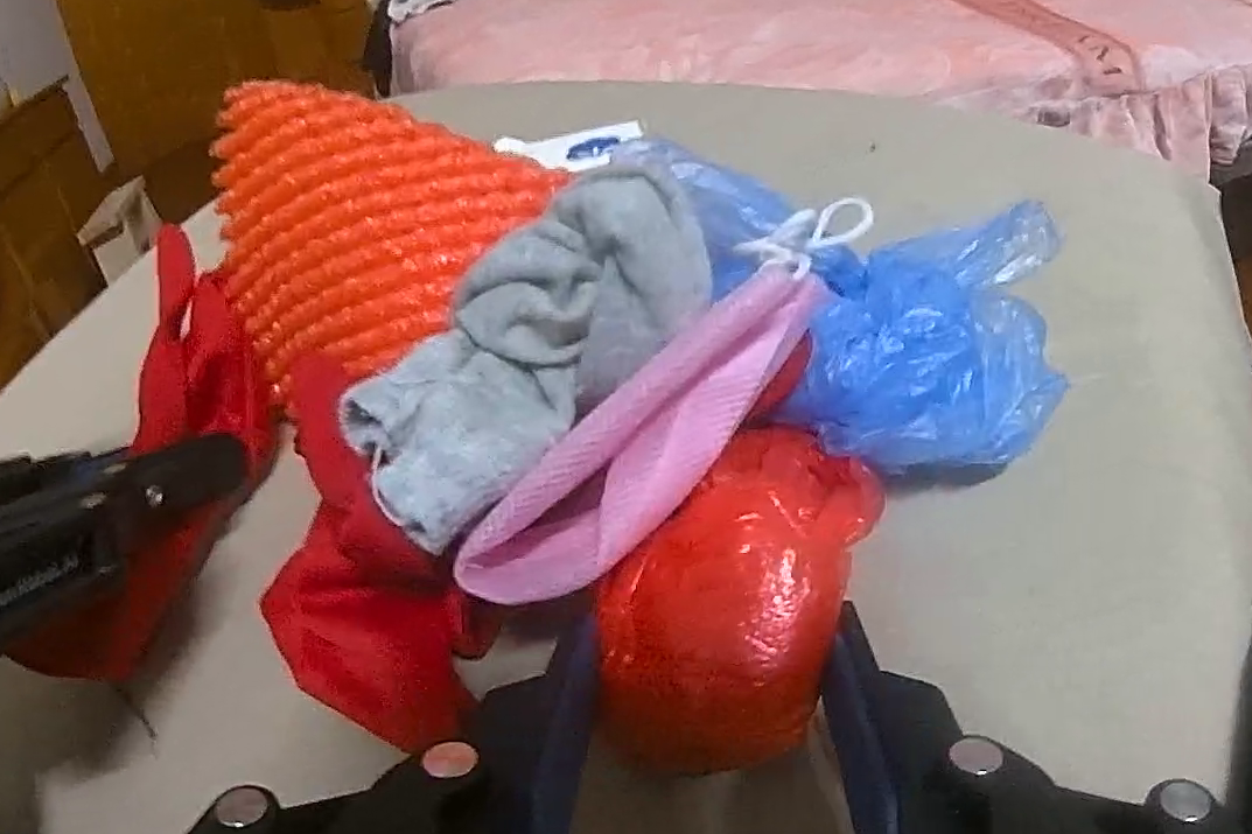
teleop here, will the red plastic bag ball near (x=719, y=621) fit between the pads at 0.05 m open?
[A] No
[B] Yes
B
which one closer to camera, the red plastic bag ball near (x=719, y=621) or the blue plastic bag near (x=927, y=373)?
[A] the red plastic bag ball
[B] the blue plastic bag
A
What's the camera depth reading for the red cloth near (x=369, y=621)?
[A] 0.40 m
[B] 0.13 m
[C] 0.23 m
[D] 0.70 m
B
